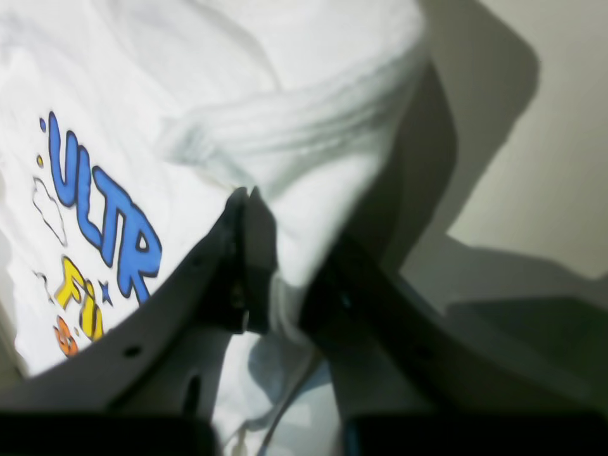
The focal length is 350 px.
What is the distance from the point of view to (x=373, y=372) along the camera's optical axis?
69mm

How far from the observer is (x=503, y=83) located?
81 millimetres

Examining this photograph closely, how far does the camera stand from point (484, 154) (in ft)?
0.284

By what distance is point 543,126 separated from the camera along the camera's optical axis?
0.078 m

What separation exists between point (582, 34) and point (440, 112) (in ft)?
0.099

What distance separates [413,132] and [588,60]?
0.037 meters

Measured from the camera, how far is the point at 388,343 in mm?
64

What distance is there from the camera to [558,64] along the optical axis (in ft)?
0.243

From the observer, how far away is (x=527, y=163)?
8.1cm

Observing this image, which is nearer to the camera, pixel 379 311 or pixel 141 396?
pixel 141 396

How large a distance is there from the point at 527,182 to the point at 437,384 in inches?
2.15

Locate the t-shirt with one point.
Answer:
(145, 95)

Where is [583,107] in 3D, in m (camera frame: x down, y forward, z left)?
(-0.025, 0.073, -0.059)

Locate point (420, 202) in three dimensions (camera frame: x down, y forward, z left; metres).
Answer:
(-0.007, 0.099, -0.033)

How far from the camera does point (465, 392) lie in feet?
0.175

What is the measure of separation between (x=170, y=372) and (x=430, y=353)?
4.6 centimetres

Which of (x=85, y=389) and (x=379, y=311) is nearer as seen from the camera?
(x=85, y=389)
